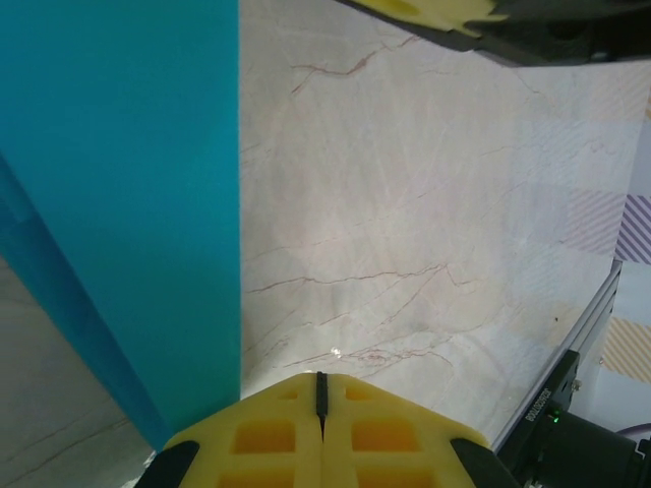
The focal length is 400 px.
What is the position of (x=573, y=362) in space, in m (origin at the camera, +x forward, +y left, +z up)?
(0.366, -0.235, -0.109)

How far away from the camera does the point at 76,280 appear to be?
0.06 meters

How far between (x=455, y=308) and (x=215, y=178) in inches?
5.30

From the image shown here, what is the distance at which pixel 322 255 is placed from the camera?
0.11 metres

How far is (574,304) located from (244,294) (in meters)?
0.37

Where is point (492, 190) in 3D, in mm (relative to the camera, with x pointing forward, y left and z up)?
(176, -76, 24)

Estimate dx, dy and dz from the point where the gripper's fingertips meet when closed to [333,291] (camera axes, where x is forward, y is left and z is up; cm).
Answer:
(2.0, -0.3, 2.2)

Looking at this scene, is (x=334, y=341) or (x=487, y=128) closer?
(x=334, y=341)

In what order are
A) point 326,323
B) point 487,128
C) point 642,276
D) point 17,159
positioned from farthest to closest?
1. point 642,276
2. point 487,128
3. point 326,323
4. point 17,159

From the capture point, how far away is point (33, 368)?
0.209 feet

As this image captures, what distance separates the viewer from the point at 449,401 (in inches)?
7.62

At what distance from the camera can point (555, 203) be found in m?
0.25

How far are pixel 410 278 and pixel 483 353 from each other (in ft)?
0.34

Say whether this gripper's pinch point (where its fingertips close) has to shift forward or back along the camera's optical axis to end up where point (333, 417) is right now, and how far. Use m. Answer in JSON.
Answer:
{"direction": "back", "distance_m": 0.024}

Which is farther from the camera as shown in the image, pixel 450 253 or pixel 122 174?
pixel 450 253

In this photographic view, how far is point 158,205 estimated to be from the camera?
0.07 meters

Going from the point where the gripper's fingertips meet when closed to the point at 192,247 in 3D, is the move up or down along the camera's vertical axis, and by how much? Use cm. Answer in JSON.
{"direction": "up", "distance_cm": 3.5}

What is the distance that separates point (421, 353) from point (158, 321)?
0.387ft

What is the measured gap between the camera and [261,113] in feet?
0.27

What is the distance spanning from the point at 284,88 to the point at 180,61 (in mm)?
27

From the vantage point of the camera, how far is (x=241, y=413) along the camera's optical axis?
0.07 meters

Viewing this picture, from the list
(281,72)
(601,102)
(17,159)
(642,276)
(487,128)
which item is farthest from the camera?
(642,276)

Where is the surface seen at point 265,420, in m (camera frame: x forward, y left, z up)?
(0.069, 0.009, -0.031)

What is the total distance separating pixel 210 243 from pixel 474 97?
0.12m

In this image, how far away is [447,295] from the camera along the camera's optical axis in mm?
166

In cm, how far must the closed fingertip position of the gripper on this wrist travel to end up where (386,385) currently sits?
6.1
